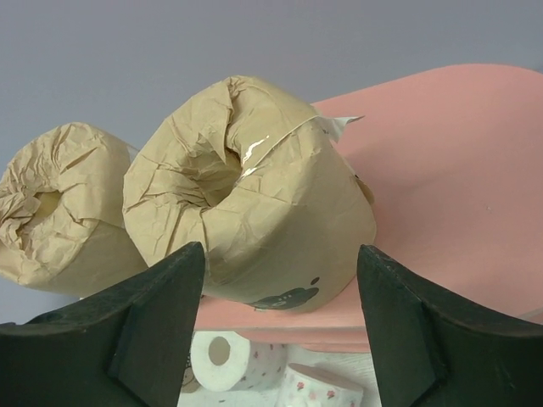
[request] Could you estimate how far the point at (x=92, y=318) is from the camera?
1. 21 millimeters
2. 32 millimeters
3. 73 millimeters
4. 48 millimeters
[reply] 3.
[request] Could you estimate how far the point at (x=460, y=369) is from the camera?
1. 61 millimeters
2. 113 millimeters
[reply] 1.
[request] Could you estimate how far the point at (x=407, y=30) is from the camera?
1. 116 millimeters
2. 234 millimeters
3. 57 millimeters
4. 474 millimeters
[reply] 4.
[request] Could you estimate how far the point at (x=178, y=116) is from the camera?
1. 192 millimeters
2. 369 millimeters
3. 709 millimeters
4. 1360 millimeters
[reply] 1.
[request] Could you estimate how far the point at (x=442, y=267) is from the camera?
1. 208 millimeters
2. 120 millimeters
3. 69 millimeters
[reply] 1.
[request] Could you estimate how far the point at (x=153, y=270) is from the camera?
1. 187 millimeters
2. 108 millimeters
[reply] 2.
[request] Give the depth of the point at (x=481, y=94) relative to the camera.
1. 1056 millimeters
2. 238 millimeters
3. 2224 millimeters
4. 502 millimeters
[reply] 2.
[request] how far the point at (x=153, y=270) from the point at (x=460, y=369)
1. 130 millimeters
2. 82 millimeters
[reply] 2.
